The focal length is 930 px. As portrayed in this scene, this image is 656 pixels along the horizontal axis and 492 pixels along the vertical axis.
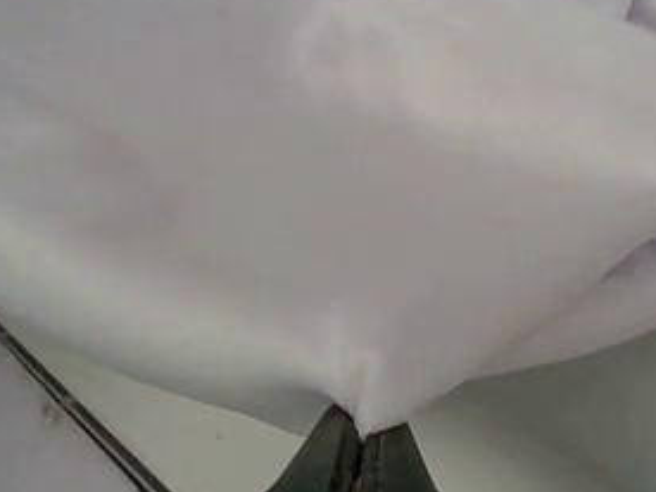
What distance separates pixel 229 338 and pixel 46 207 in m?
0.051

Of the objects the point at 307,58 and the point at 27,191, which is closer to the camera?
the point at 27,191

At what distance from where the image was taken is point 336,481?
106 mm

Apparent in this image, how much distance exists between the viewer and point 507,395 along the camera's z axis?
296 mm

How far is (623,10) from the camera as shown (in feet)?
0.880

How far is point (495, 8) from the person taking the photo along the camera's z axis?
0.280m

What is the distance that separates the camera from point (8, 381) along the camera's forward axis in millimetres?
441

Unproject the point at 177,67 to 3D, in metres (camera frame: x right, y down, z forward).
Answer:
(-0.041, -0.048, 0.262)

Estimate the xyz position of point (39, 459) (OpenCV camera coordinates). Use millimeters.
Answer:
(-131, 98, 430)

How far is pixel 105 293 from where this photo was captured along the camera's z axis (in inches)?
6.90

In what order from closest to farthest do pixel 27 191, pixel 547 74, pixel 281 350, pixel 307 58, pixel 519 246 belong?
1. pixel 281 350
2. pixel 27 191
3. pixel 519 246
4. pixel 547 74
5. pixel 307 58

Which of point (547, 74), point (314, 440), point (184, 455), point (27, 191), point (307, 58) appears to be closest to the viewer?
point (314, 440)

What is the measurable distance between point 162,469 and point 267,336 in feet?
0.793

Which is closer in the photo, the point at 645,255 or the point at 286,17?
the point at 645,255

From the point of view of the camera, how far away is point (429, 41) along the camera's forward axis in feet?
0.929

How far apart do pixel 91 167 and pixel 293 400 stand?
0.257 feet

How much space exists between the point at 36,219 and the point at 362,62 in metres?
0.129

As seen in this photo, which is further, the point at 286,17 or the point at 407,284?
the point at 286,17

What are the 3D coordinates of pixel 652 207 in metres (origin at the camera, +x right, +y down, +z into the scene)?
(0.088, -0.010, 0.247)

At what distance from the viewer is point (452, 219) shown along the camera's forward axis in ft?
0.784

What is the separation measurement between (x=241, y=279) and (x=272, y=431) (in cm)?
18.2

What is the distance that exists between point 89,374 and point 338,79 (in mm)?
199

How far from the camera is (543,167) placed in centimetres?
25.6
